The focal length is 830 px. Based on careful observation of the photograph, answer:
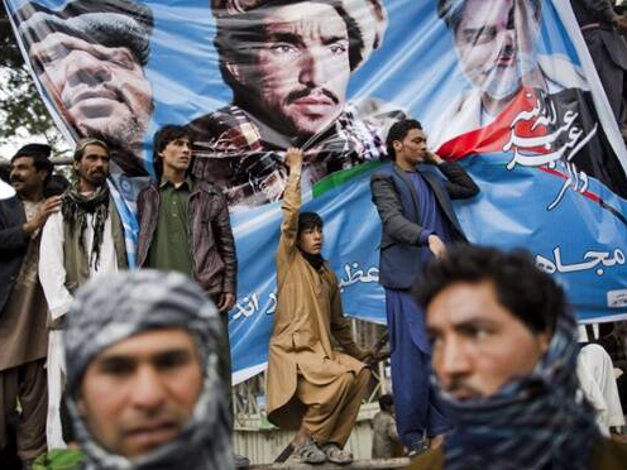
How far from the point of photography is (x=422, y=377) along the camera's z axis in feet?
13.9

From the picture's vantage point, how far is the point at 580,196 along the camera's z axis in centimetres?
492

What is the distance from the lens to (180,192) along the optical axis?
15.0 feet

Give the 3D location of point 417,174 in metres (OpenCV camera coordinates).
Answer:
(0.59, -0.34, 4.70)

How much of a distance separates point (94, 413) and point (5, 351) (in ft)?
10.2

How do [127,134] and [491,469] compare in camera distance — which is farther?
[127,134]

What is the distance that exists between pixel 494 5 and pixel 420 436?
279 cm

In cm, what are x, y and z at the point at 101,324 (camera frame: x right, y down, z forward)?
(-43, 18, 169)

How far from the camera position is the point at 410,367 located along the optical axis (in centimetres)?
428

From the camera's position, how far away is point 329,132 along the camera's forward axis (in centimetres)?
524

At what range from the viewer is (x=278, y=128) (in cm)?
527

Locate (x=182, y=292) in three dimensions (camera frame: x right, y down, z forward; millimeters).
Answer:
(-279, 122, 1758)

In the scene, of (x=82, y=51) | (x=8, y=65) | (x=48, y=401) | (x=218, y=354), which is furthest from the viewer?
(x=8, y=65)

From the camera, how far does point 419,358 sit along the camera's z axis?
4.29m

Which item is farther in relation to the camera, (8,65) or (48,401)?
(8,65)

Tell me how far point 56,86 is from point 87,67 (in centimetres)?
23

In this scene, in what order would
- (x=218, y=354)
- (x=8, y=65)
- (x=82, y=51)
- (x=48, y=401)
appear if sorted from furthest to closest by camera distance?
(x=8, y=65)
(x=82, y=51)
(x=48, y=401)
(x=218, y=354)

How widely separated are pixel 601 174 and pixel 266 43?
88.8 inches

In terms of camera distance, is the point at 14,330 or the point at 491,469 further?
the point at 14,330

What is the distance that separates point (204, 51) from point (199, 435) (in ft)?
13.4

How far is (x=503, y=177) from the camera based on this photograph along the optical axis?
5055 mm

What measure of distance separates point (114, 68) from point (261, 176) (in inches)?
45.5

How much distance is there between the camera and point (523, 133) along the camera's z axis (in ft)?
16.7
